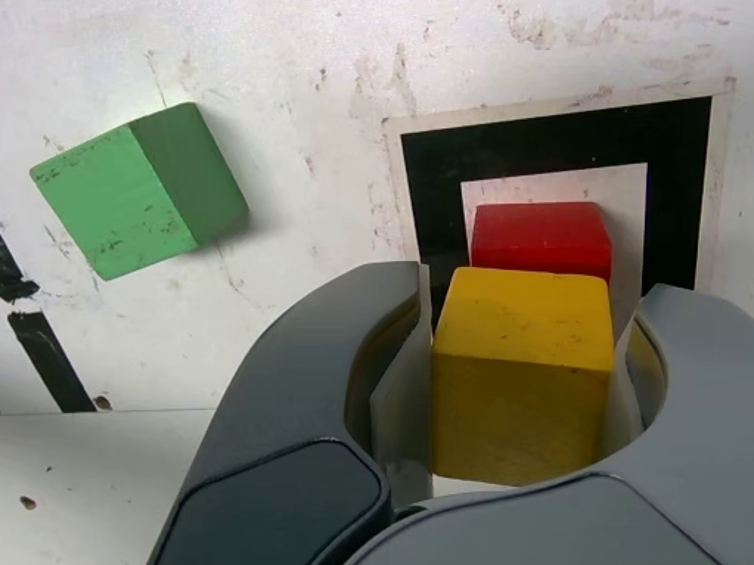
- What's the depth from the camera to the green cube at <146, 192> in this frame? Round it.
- The green cube at <146, 192> appears at a camera distance of 17 centimeters.
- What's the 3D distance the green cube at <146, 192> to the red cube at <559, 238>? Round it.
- The segment joining the green cube at <146, 192> and the red cube at <559, 238> has a length of 12 centimeters.
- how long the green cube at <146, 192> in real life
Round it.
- The span of the green cube at <146, 192> along its longest direction is 6 centimeters.
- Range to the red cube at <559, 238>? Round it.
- In this image, the depth of the red cube at <559, 238> is roughly 17 centimeters.
